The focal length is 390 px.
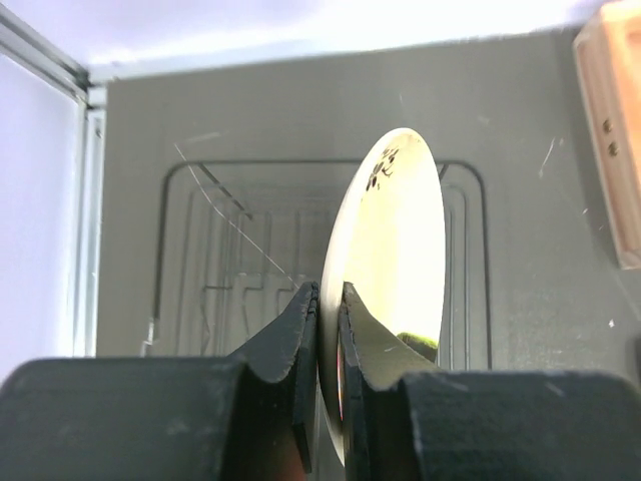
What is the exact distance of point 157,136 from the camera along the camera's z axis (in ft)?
1.464

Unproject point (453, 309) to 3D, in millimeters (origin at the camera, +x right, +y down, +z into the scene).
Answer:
(122, 65, 375)

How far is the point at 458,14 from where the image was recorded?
41.2 cm

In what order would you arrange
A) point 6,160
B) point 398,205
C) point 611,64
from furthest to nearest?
point 6,160
point 611,64
point 398,205

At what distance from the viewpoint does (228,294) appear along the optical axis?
0.407 meters

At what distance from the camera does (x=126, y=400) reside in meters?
0.032

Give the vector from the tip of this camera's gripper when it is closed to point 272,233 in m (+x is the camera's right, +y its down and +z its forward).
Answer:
(-0.056, -0.027, 0.261)

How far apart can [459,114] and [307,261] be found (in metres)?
0.217

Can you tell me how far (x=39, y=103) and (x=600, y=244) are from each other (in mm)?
617

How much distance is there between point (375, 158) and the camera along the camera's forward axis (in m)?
0.159

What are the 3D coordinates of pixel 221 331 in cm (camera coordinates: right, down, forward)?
(-10.7, 9.3, 40.2)

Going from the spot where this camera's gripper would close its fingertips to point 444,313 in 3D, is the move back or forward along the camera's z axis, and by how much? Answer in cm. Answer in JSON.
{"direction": "forward", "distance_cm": 22.6}

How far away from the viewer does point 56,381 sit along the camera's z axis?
3.3 centimetres

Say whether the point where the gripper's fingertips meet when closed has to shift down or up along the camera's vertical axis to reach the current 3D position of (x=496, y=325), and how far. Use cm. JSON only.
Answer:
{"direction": "down", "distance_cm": 6.0}

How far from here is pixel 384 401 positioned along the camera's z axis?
39mm

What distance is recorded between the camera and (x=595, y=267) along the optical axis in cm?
36.4

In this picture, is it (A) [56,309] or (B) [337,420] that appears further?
(A) [56,309]

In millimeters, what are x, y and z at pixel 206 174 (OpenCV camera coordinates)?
(-131, -73, 430)

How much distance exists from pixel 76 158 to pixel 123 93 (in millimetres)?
106

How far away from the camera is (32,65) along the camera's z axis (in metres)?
0.435

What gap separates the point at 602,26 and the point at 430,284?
0.315 meters

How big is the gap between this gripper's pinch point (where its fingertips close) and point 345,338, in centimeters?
5.7

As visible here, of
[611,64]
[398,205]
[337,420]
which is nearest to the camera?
[337,420]

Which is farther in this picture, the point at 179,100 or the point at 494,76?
the point at 179,100

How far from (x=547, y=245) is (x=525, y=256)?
0.023m

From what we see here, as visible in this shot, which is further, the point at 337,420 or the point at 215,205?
the point at 215,205

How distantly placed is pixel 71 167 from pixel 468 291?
488 mm
